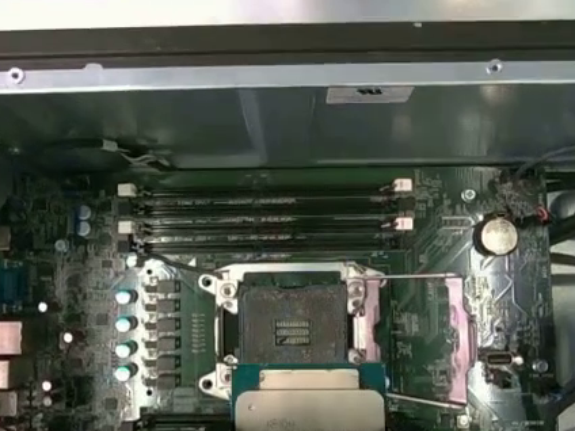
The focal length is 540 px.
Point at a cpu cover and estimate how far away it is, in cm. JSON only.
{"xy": [444, 339], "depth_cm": 29.4}
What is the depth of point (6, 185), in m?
0.26
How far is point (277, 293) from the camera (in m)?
0.29
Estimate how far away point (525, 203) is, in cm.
29.9
